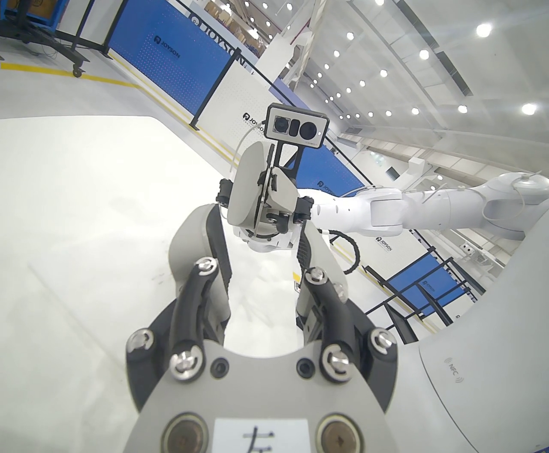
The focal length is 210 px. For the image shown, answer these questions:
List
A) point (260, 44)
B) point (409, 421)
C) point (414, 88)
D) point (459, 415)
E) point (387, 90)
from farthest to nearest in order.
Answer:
point (260, 44) > point (387, 90) > point (414, 88) > point (409, 421) > point (459, 415)

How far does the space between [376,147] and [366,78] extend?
1945 millimetres

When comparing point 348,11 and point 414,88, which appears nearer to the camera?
point 348,11

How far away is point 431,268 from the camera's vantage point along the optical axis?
3.750 meters

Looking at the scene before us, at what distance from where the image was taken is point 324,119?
0.840 ft

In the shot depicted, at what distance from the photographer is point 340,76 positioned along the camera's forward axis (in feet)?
20.031

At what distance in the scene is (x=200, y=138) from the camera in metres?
2.834

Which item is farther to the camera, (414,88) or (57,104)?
(414,88)

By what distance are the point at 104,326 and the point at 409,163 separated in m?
6.728

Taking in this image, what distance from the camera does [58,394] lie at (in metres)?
0.144

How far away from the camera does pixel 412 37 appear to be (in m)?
3.660

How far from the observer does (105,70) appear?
2.135 metres

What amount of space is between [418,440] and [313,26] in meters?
6.923

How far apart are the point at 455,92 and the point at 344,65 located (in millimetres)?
3071

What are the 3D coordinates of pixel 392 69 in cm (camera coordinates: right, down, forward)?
(300.4, -376.0, 465.0)

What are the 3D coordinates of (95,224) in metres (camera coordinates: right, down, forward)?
(-0.227, -0.002, 0.262)

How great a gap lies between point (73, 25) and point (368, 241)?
491.3cm

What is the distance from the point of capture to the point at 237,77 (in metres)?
2.587

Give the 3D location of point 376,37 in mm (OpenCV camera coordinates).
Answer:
(2426, -4208, 4248)

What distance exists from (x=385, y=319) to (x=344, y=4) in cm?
629.1

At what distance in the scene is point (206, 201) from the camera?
0.498 meters

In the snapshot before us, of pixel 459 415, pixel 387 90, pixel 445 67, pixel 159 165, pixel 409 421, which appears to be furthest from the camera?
pixel 387 90

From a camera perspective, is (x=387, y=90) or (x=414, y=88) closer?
(x=414, y=88)
